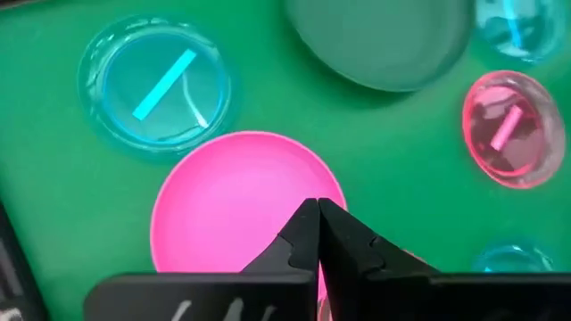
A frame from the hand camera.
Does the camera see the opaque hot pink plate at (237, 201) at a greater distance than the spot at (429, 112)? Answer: No
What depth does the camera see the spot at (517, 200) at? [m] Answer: 0.381 m
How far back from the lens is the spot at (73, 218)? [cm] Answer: 27.8 cm
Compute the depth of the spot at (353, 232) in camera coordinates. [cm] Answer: 7.5 cm
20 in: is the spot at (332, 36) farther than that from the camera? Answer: No
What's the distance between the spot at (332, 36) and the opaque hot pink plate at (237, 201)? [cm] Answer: 22.3 cm
